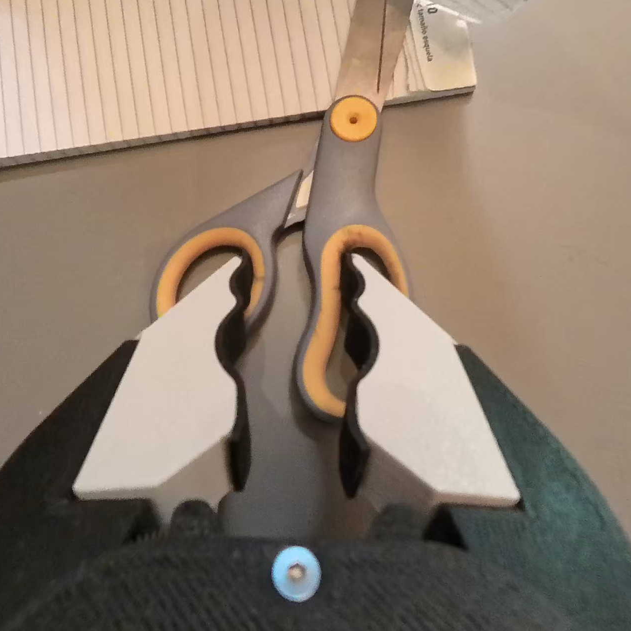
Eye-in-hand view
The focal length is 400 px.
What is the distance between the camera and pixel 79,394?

79 mm

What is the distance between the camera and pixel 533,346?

155 mm

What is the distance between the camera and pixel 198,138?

156 mm

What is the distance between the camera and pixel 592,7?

164 mm

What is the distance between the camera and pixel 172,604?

48 mm

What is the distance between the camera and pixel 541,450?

73 mm

